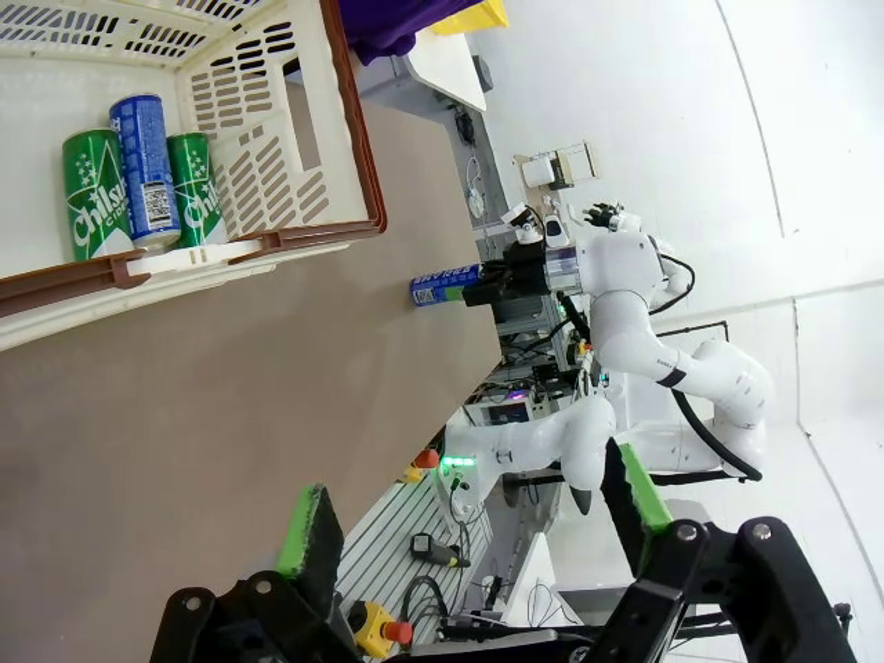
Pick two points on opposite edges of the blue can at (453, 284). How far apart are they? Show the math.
Physical span ≈ 11.8 cm
Edges: (412, 294), (478, 279)
Span in the image = √((478 - 412)² + (294 - 279)²) = 68 px
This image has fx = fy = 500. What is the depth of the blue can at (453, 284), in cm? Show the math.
Depth = focal length × physical span / span in the image = 500 × 11.8 / 68 = 86.8 cm
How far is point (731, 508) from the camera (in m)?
3.287
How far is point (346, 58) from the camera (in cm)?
36.5
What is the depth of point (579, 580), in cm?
328.7
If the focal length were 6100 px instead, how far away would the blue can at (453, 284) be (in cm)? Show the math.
Depth = focal length × physical span / span in the image = 6100 × 11.8 / 68 = 1058.5 cm
